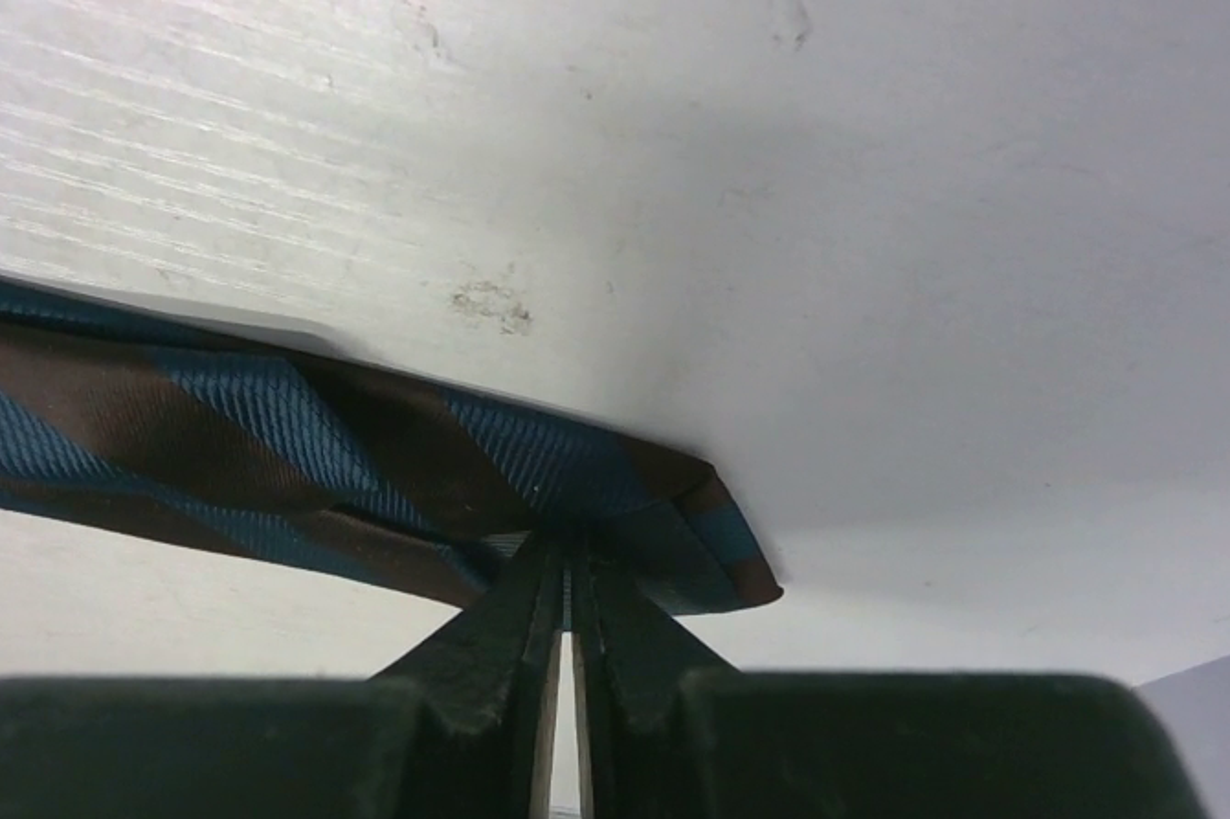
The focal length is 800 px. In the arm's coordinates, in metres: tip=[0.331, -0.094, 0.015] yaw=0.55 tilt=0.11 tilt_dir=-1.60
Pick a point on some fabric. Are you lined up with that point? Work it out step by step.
Fabric: pixel (11, 395)
Where the gripper would land: (565, 534)
Gap right in the picture ≈ -0.078 m
Gap up in the picture ≈ 0.045 m
Picture right, in the arm's axes = (cos(yaw), sin(yaw)) = (cos(0.55), sin(0.55)) = (0.853, 0.523)
Picture up, in the arm's axes = (-sin(yaw), cos(yaw)) = (-0.523, 0.853)
Move = gap right × picture right + gap up × picture up = -0.078 × (0.853, 0.523) + 0.045 × (-0.523, 0.853) = (-0.090, -0.002) m
New position = tip + move = (0.331, -0.094) + (-0.090, -0.002) = (0.241, -0.096) m
Distance to move = √((-0.090)² + (-0.002)²) = 0.090 m
Lined up (within 0.02 m)? 0.090 ≥ 0.02, so no
